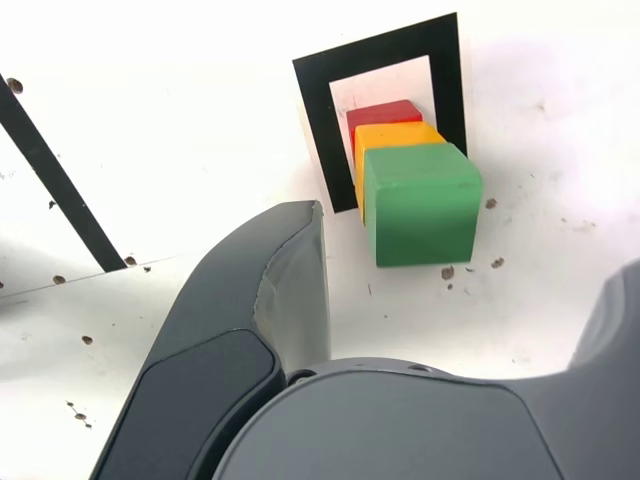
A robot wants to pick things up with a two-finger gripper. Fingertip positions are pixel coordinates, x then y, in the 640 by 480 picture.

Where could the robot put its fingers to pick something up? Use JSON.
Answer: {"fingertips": [[346, 251], [486, 121]]}

